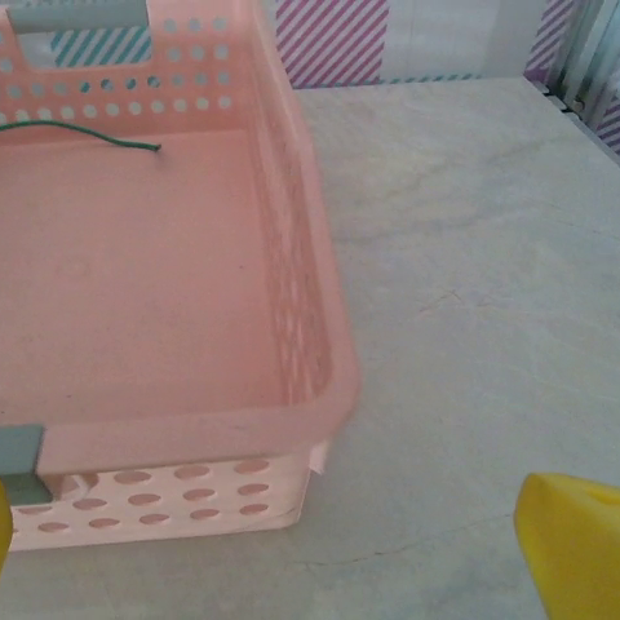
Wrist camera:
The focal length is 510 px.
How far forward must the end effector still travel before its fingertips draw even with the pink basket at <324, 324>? 4.1 cm
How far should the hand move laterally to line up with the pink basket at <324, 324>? 1.6 cm to the right
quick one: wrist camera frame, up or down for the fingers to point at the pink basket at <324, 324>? Up
